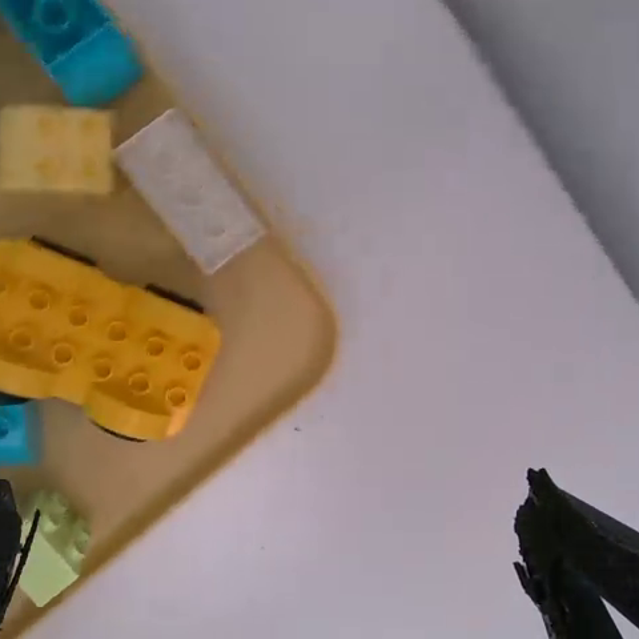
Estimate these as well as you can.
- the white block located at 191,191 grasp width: 1.3 in.
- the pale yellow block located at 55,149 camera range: 8.0 in.
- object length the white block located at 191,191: 2.5 in.
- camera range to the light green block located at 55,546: 8.2 in.
